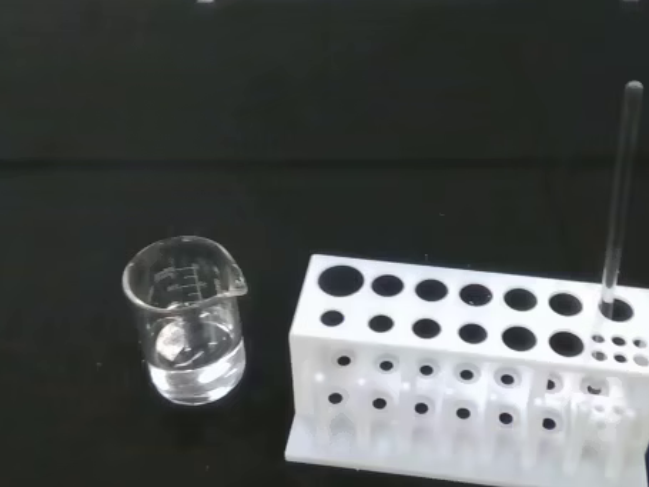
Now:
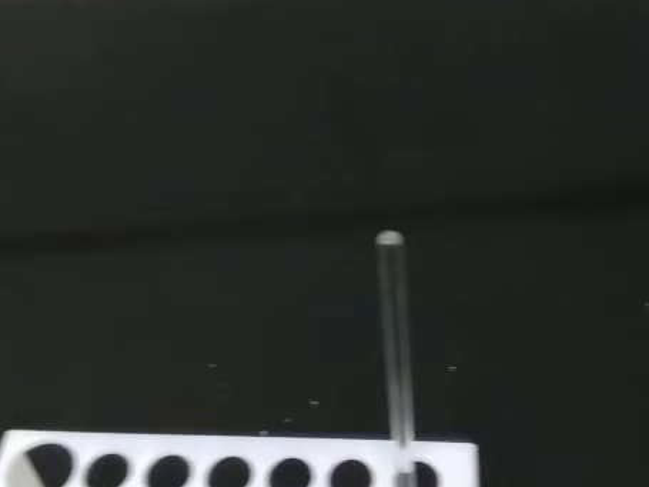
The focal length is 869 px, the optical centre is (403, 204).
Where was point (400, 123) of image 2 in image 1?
[563, 97]
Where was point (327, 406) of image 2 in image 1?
hidden
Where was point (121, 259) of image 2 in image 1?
[349, 179]
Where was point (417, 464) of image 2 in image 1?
[614, 300]
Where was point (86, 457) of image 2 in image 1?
[370, 275]
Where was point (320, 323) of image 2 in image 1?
[508, 233]
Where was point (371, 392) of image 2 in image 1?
hidden
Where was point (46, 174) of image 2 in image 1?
[284, 118]
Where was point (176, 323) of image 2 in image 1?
[395, 225]
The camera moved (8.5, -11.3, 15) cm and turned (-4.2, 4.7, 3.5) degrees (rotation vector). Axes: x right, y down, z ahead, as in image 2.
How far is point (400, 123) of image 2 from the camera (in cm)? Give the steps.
Match in image 1: (563, 97)
Lens distortion: small
Corrected for the turn = (563, 97) rotated by (4.2, -4.7, -3.5) degrees = (483, 26)
Shift in y = 26 − 123 = -97 px
Pixels from centre = 26 − 204 = -178 px
Depth = (focal length × move down − pixels from centre × move ahead) ÷ shift = (869 × (-11.3) − (-178) × 15) ÷ (-97) = (-9819.7 − (-2670)) ÷ (-97) = -7149.7 ÷ (-97) = 73.7 cm
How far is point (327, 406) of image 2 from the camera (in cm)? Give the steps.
Match in image 1: hidden, so can't triangulate
Depth ≈ 54.3 cm
